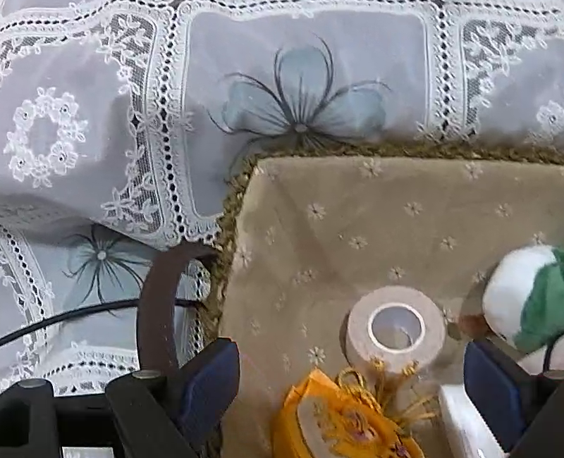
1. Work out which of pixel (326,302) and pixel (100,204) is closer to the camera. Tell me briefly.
Closer: pixel (100,204)
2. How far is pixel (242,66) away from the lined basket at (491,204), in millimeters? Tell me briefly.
Around 131mm, point to point.
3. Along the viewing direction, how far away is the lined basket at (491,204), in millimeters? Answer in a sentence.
I'd say 234mm.
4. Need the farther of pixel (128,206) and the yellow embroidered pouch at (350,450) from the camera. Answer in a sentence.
Pixel (128,206) is the farther one.
